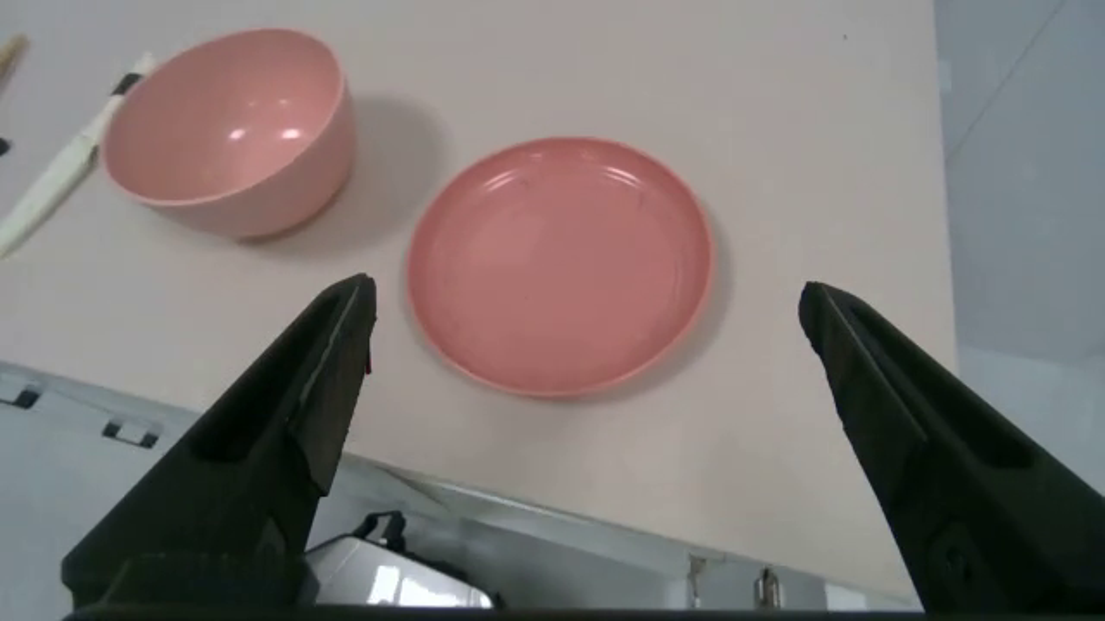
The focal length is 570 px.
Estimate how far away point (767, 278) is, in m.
0.350
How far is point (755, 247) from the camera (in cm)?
36.2
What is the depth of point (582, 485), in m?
0.298
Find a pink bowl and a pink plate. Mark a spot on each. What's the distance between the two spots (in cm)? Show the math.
Pink bowl: pixel (232, 137), depth ≈ 40.3 cm
Pink plate: pixel (561, 257), depth ≈ 36.6 cm
Gap across the image ≈ 25.2 cm
Depth gap = 40.3 − 36.6 = 3.7 cm
Distance = √(gap across the image² + depth gap²) = √(25.2² + 3.7²) = 25.5 cm
